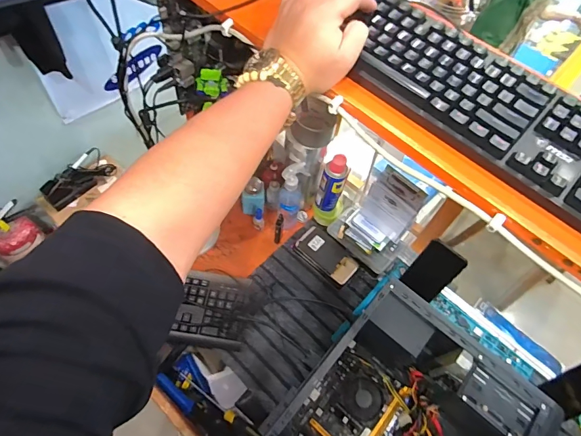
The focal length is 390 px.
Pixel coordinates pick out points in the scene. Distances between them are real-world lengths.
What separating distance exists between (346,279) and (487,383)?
1.080 ft

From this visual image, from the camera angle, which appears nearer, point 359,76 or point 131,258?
point 131,258

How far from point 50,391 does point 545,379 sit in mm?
873

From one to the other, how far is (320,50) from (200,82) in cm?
35.4

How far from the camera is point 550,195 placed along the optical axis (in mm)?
375

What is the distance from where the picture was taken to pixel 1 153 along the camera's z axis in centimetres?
120.3

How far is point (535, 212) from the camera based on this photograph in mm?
374

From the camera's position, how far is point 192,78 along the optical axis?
2.214ft

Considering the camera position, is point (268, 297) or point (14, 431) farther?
point (268, 297)

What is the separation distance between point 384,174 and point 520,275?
117.0 centimetres

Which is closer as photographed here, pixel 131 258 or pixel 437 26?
pixel 131 258

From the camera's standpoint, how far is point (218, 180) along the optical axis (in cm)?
33.0

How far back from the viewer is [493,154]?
15.36 inches

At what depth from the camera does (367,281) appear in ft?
2.860

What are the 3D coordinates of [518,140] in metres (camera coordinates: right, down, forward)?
(0.236, -0.080, 0.399)

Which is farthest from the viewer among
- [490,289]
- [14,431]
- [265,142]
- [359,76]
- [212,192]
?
[490,289]

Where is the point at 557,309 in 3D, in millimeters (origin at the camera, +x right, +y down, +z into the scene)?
(1185, 407, 1718)

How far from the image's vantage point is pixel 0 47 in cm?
98.8

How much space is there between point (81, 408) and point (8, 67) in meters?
1.161

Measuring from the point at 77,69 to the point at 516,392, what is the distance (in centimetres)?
133.4

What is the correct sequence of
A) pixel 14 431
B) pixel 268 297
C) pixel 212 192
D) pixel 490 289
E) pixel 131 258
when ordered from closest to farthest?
pixel 14 431 < pixel 131 258 < pixel 212 192 < pixel 268 297 < pixel 490 289

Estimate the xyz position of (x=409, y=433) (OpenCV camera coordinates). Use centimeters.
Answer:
(20.9, 37.9, 67.8)

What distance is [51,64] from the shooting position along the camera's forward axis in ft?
3.346
